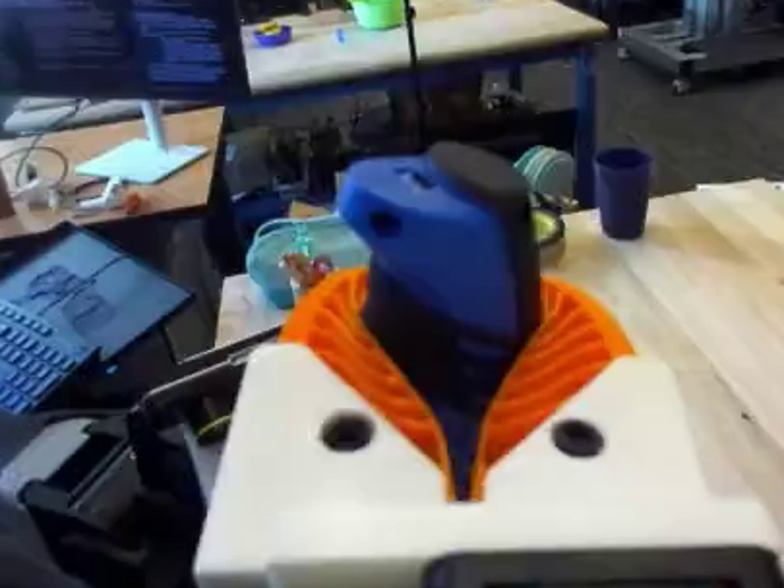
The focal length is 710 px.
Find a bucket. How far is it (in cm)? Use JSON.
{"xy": [378, 4], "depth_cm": 245.1}
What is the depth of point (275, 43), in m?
2.459
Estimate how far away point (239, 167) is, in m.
2.744
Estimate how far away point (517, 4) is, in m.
2.587
